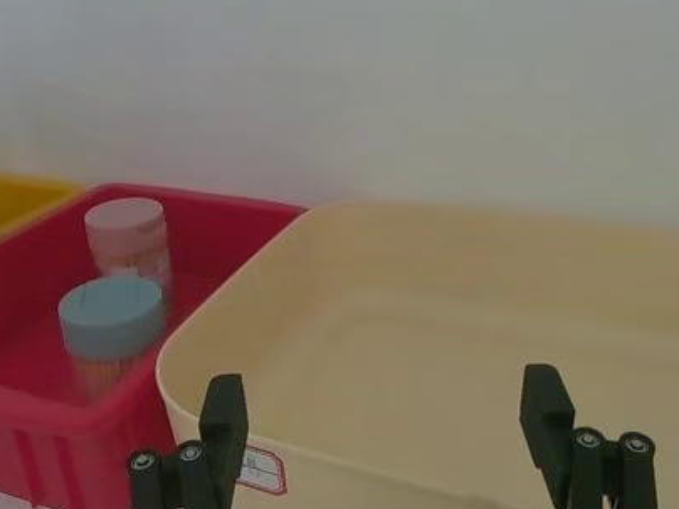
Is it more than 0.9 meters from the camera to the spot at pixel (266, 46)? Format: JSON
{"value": false}
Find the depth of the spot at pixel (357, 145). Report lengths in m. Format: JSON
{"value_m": 0.454}
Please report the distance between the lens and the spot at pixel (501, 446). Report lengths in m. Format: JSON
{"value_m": 0.354}
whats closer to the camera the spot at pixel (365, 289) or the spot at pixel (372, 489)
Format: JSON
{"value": "spot at pixel (372, 489)"}
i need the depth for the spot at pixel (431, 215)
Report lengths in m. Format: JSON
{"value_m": 0.447}
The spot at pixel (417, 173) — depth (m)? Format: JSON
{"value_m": 0.448}
